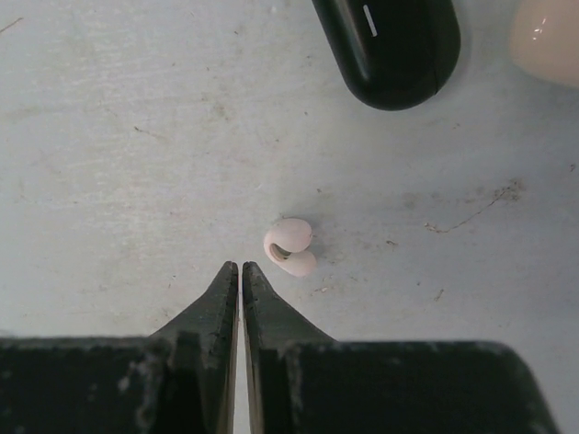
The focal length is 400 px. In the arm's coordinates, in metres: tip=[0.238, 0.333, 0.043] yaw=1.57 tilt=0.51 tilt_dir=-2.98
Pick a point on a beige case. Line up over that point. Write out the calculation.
Beige case: at (557, 25)
Spot straight below the gripper: (246, 230)
Gap right in the picture ≈ 0.100 m
Gap up in the picture ≈ 0.083 m
Picture right, in the arm's axes = (cos(yaw), sin(yaw)) = (cos(1.57), sin(1.57)) = (0.001, 1.000)
Picture up, in the arm's axes = (-sin(yaw), cos(yaw)) = (-1.000, 0.001)
Move = gap right × picture right + gap up × picture up = 0.100 × (0.001, 1.000) + 0.083 × (-1.000, 0.001) = (-0.083, 0.100) m
Goal = tip + move = (0.238, 0.333) + (-0.083, 0.100) = (0.155, 0.433) m
Length of the move = √((-0.083)² + 0.100²) = 0.130 m
Already lined up (within 0.02 m)? 0.130 ≥ 0.02, so no
